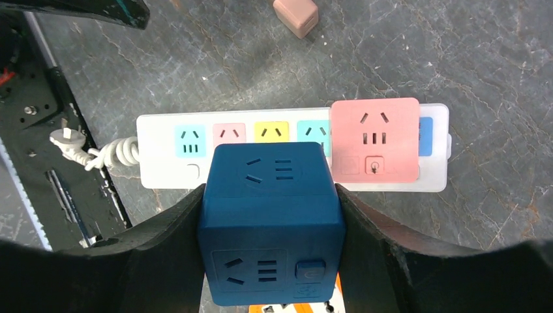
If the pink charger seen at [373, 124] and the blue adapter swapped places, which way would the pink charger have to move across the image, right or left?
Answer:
left
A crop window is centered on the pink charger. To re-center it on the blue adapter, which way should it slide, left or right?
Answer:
left
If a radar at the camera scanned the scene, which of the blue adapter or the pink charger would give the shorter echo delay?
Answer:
the blue adapter
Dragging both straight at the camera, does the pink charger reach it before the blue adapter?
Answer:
no
